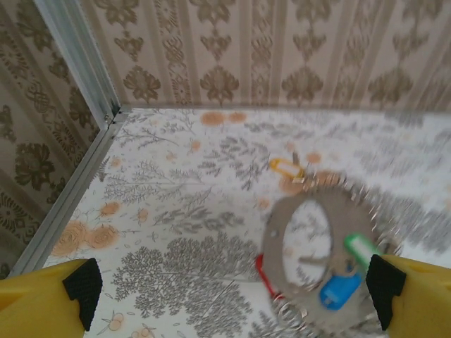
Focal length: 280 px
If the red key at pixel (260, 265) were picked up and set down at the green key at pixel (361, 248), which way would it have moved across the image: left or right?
Right.

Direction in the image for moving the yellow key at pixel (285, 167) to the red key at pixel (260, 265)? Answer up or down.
Down.

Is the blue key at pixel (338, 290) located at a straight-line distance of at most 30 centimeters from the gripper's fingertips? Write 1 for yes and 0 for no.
1

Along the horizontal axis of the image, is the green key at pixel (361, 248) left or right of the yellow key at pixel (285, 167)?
Right.

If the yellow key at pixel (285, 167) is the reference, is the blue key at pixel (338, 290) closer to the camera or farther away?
Closer.

